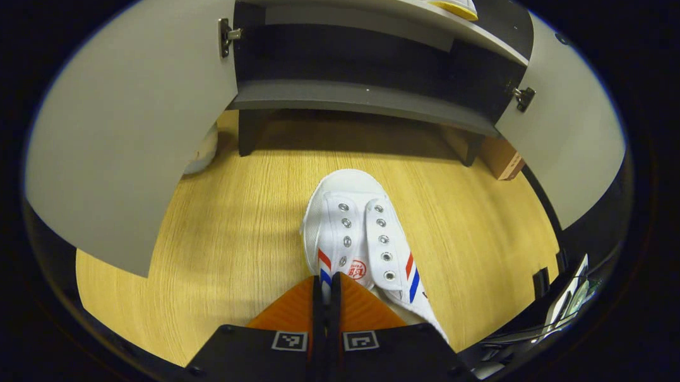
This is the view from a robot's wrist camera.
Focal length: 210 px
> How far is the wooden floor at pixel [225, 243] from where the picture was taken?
22.0 centimeters from the camera.
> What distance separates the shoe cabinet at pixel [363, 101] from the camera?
About 24.3 centimeters.
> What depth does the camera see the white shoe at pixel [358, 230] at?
15.6 centimeters or so.
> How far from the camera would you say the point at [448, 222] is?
Roughly 29.8 centimeters from the viewpoint.
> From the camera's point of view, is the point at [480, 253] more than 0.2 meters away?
yes
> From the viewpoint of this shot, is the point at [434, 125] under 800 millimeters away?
yes
